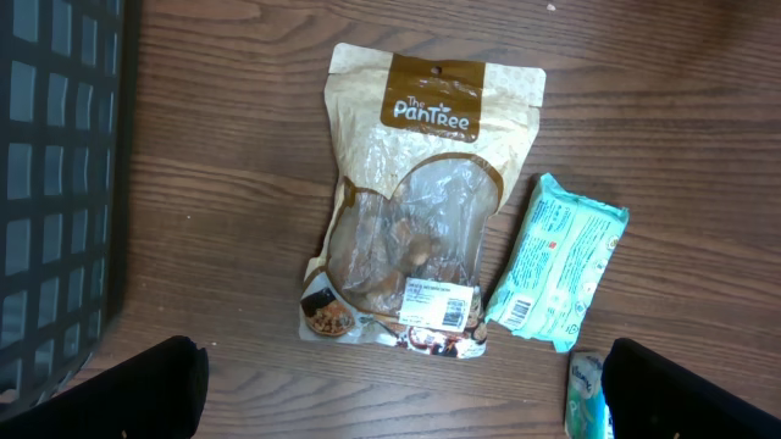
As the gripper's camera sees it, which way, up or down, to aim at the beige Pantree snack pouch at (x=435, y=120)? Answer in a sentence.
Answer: To be aimed dead at the beige Pantree snack pouch, I should move in my camera view up.
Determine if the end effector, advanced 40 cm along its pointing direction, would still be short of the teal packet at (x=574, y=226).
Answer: no
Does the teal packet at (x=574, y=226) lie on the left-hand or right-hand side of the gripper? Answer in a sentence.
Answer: Aligning the TCP with the teal packet at (x=574, y=226) requires a shift to the right.
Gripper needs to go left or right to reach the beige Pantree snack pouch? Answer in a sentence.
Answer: To line up with the beige Pantree snack pouch, the gripper must shift right.
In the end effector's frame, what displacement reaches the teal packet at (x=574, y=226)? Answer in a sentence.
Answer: In the gripper's frame, the offset from the fingertips to the teal packet at (x=574, y=226) is 13.4 cm to the right, 6.0 cm down and 19.0 cm forward.
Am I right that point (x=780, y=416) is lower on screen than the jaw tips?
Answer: Yes.
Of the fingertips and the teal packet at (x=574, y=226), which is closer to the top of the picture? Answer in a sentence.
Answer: The teal packet at (x=574, y=226) is nearer the top of the picture than the fingertips.
